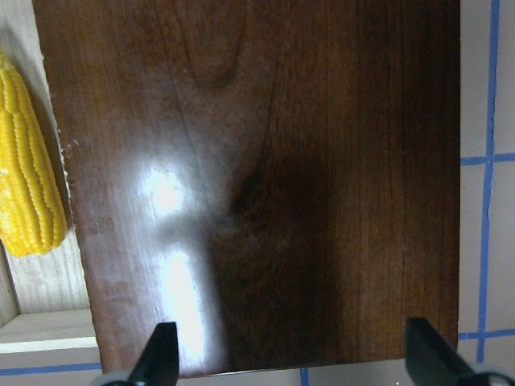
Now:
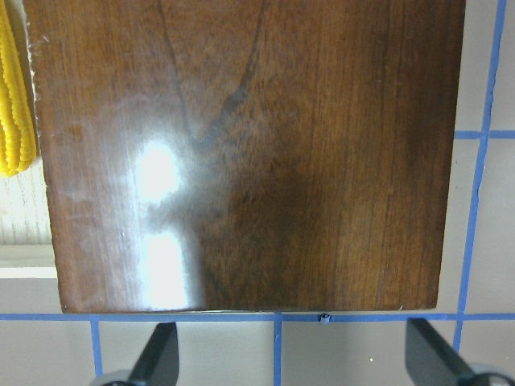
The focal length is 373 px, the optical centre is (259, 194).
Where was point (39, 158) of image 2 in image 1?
[69, 231]
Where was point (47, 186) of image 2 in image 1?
[84, 271]
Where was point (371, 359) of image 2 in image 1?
[397, 383]
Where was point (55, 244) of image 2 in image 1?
[95, 322]
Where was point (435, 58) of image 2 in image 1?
[436, 126]
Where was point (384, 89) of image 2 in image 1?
[390, 158]
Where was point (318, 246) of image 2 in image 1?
[340, 305]
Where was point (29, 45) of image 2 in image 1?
[60, 148]
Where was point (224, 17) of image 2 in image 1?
[237, 107]
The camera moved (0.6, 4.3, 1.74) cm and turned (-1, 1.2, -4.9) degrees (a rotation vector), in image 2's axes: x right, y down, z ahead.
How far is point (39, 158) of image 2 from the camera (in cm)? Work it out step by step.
Same point in image 1: (69, 231)
Lens distortion: small
Corrected for the turn = (69, 231) rotated by (1, -1.2, 4.9) degrees = (57, 208)
Parallax in y = 208 - 158 = 50 px
Pixels from centre = 208 - 194 = 14 px
Depth = (focal length * move down - pixels from centre * move ahead) / parallax = (373 * 4.3 - 14 * 1.74) / 50 = (1603.9 - 24.36) / 50 = 1579.54 / 50 = 31.6 cm
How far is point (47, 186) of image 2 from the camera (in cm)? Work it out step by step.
Same point in image 1: (84, 271)
Lens distortion: small
Corrected for the turn = (84, 271) rotated by (1, -1.2, 4.9) degrees = (69, 249)
Parallax in y = 249 - 186 = 63 px
Pixels from centre = 249 - 194 = 55 px
Depth = (focal length * move down - pixels from centre * move ahead) / parallax = (373 * 4.3 - 55 * 1.74) / 63 = (1603.9 - 95.7) / 63 = 1508.2 / 63 = 23.9 cm
